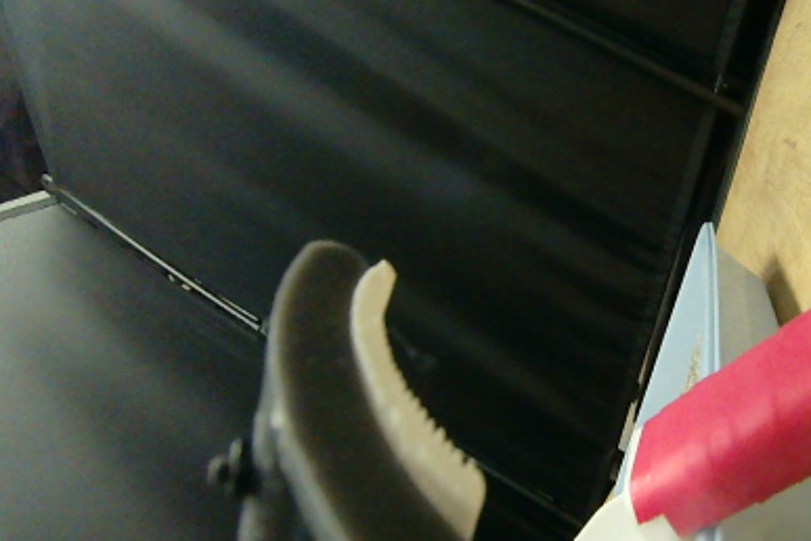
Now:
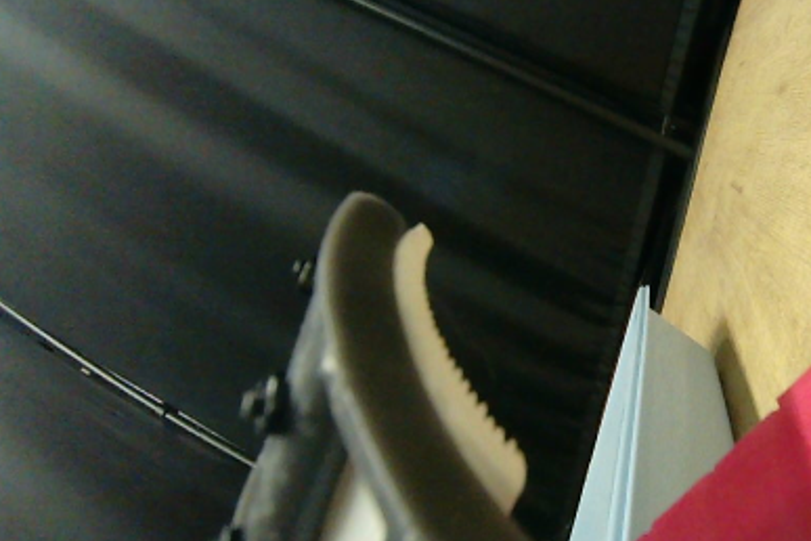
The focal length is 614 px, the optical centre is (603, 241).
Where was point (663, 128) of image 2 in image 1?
[716, 87]
